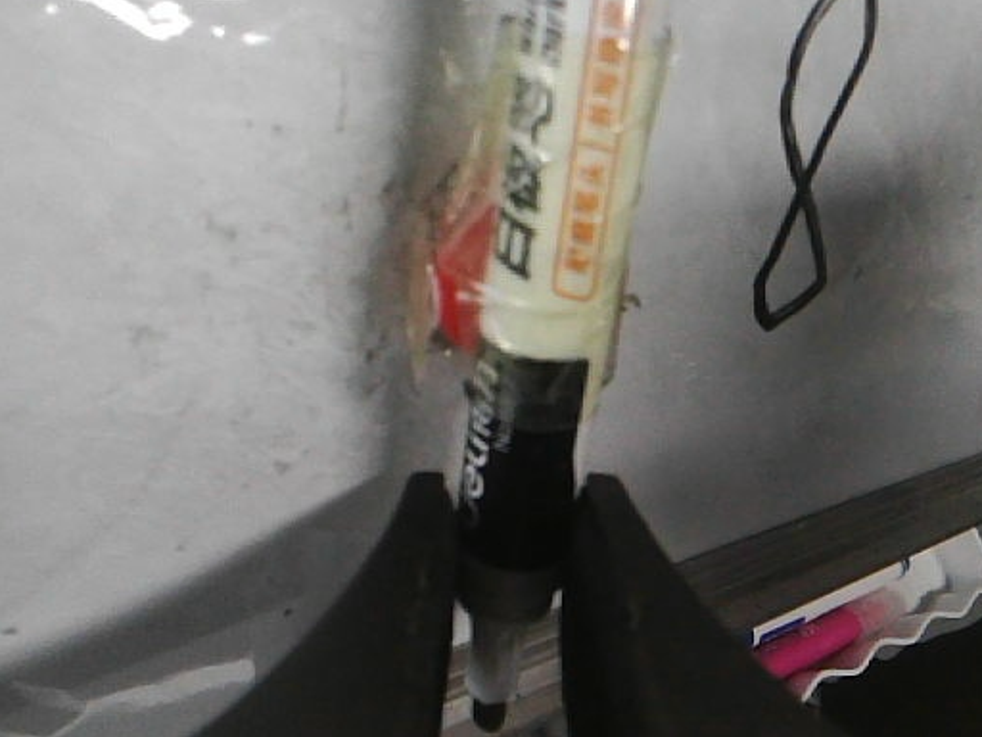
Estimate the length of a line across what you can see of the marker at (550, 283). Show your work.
Physical span: about 2.1 cm
Edges: (438, 263), (621, 297)
Span in the image = sqrt((621 - 438)^2 + (297 - 263)^2) = 186 px
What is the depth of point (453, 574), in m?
0.093
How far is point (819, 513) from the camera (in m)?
0.200
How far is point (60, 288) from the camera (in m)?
0.089
